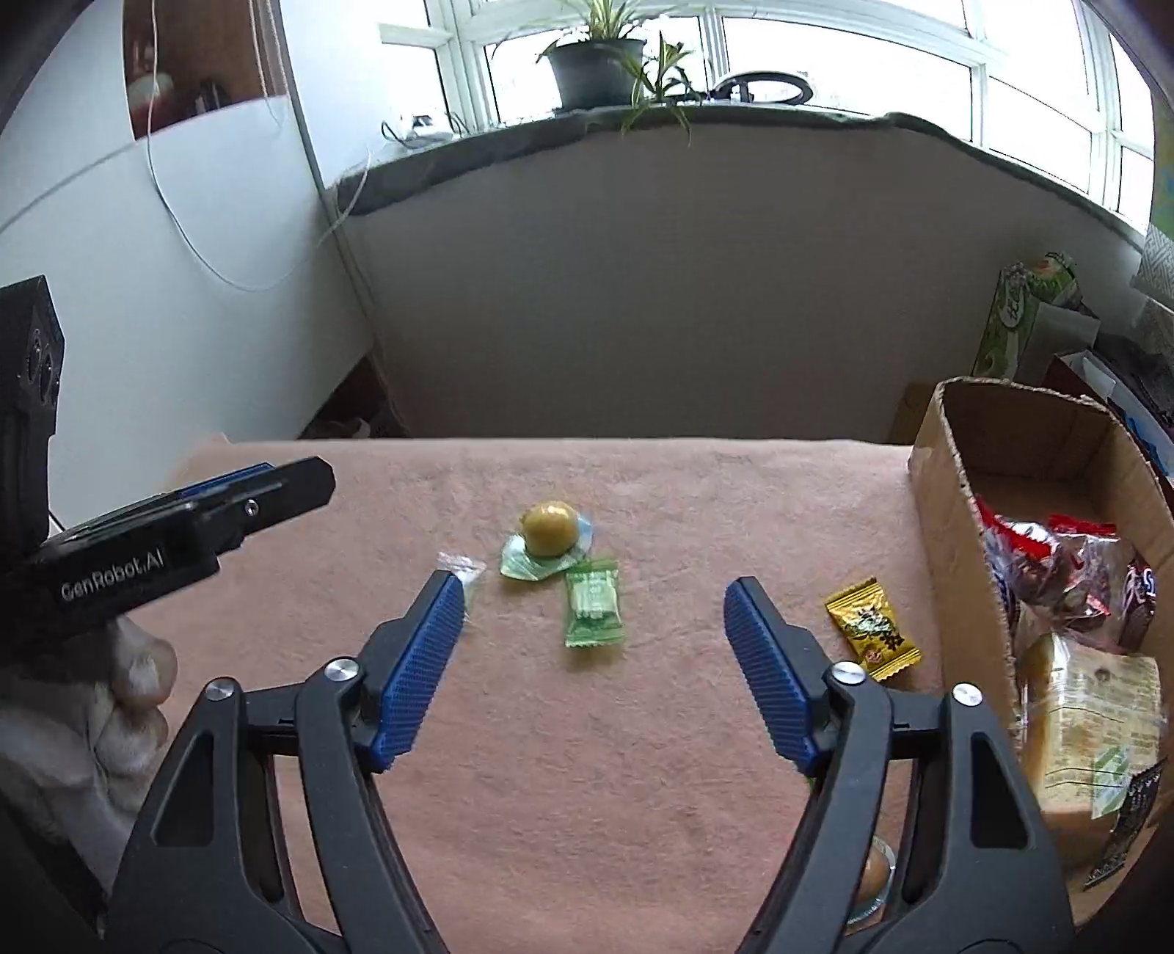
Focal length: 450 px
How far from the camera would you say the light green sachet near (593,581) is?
20.2 cm
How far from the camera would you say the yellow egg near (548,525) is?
21.4 cm
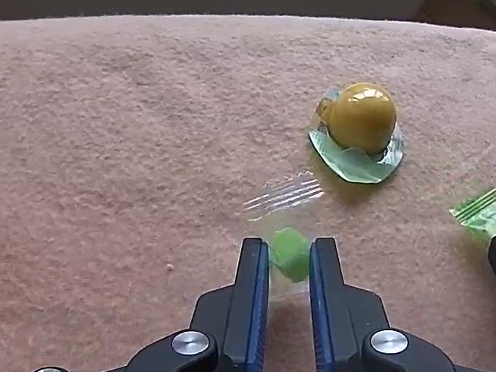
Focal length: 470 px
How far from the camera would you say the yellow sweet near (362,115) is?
17.1 cm
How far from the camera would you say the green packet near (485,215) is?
16.0 cm
